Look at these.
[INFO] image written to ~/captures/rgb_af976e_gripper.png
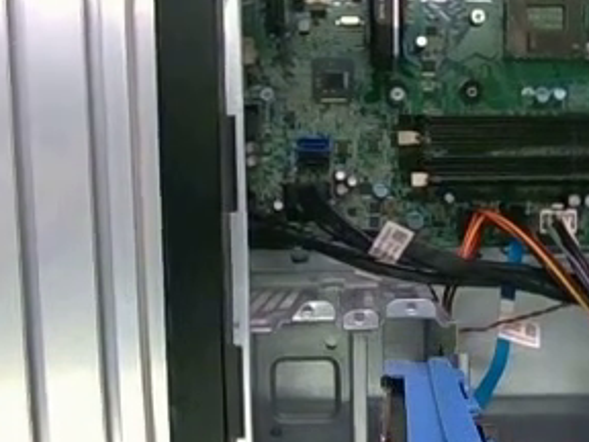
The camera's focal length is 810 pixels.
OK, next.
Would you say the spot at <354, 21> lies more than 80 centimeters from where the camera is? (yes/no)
no
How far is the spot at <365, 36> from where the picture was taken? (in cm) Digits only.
42.2
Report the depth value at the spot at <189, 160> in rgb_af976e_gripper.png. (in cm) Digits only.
27.0
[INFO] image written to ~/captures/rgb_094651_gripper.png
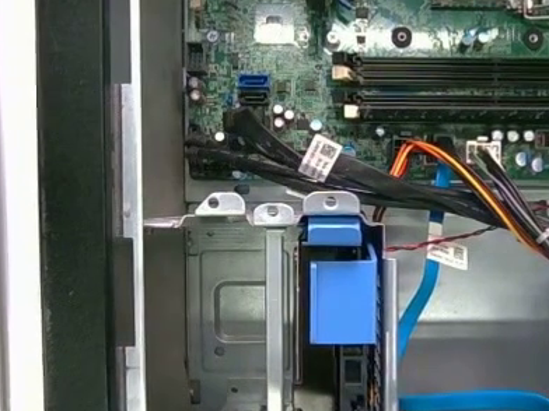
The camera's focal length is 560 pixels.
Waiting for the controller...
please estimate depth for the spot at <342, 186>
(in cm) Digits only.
25.0
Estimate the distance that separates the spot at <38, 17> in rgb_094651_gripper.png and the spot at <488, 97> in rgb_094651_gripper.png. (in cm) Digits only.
22.8
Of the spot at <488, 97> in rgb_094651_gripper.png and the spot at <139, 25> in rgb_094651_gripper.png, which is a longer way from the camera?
spot at <488, 97> in rgb_094651_gripper.png
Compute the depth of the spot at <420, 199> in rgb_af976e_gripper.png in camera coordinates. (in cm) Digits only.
41.8
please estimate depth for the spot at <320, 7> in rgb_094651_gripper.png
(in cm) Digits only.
29.3
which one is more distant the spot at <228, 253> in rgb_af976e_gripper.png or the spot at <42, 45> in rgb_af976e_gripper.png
spot at <42, 45> in rgb_af976e_gripper.png
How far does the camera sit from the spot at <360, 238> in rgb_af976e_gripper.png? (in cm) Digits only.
36.1
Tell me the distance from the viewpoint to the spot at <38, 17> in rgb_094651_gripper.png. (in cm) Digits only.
16.2
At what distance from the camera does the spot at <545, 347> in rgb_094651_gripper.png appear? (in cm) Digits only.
31.9
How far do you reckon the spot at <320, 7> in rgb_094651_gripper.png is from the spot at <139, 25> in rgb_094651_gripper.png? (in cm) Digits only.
14.9
